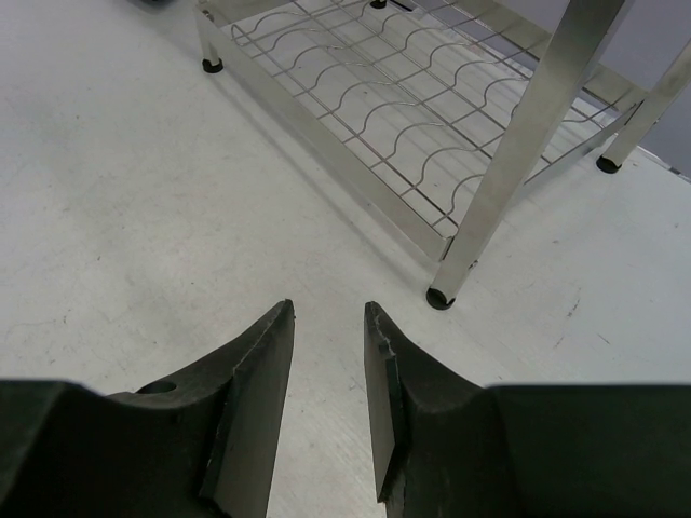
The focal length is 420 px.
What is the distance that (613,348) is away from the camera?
1.109ft

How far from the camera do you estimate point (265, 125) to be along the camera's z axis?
17.71 inches

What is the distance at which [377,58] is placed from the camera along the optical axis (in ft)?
1.70

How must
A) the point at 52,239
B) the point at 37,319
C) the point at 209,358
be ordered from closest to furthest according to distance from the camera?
the point at 209,358 < the point at 37,319 < the point at 52,239

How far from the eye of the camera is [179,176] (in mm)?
406

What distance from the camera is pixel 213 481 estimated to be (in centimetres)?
6.4

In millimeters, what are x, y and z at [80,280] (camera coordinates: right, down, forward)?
(-217, 12, 342)

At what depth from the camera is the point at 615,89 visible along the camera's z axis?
1.357 ft

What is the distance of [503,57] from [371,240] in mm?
309

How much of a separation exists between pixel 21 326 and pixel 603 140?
546 mm

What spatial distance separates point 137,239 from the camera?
1.201 feet

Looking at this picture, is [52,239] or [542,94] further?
[52,239]

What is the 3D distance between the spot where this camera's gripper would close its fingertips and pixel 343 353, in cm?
18.1

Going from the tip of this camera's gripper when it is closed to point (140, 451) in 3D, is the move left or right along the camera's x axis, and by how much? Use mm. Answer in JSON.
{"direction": "left", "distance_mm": 17}

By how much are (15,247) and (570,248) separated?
0.49 metres

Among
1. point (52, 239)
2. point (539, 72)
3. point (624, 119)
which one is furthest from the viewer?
point (624, 119)

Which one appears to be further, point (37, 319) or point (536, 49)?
point (536, 49)

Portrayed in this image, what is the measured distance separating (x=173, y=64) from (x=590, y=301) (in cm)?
51.3

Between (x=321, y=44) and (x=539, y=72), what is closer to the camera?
(x=539, y=72)

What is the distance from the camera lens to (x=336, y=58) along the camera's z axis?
0.51m

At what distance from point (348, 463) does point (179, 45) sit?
510 millimetres

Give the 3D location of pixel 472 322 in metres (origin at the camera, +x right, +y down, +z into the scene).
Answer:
(0.103, 0.046, 0.343)

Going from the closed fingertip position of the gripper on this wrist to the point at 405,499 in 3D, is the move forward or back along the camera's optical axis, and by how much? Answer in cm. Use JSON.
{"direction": "back", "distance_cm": 8.0}

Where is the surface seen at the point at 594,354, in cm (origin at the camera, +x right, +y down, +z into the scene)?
(19.8, 7.1, 33.4)

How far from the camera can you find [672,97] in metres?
0.37

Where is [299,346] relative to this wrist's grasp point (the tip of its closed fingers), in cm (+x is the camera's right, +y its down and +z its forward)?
(-2.9, 4.6, 17.4)

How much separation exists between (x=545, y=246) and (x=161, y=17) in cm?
54.8
